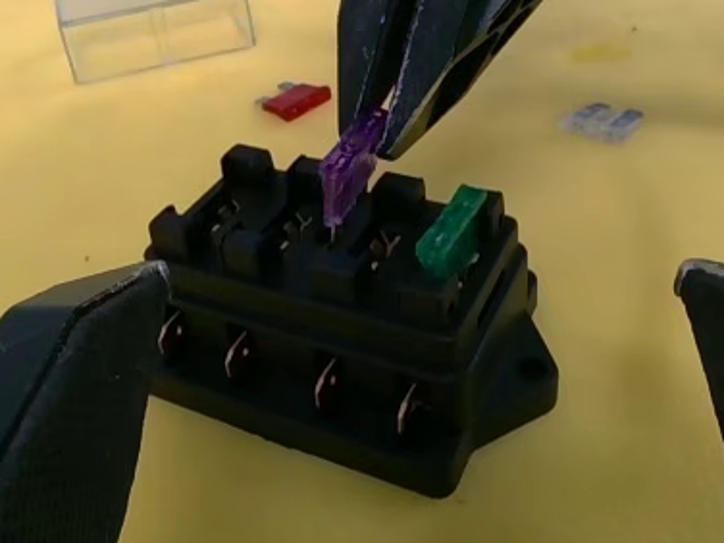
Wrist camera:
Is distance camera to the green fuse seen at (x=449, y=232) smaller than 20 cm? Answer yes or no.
Yes
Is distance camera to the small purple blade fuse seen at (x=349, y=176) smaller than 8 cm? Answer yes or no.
No
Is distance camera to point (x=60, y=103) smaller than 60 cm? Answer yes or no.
Yes
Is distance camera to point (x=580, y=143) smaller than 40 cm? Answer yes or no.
Yes
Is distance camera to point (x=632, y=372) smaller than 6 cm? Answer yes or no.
No
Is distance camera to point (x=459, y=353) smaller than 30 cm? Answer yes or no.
Yes
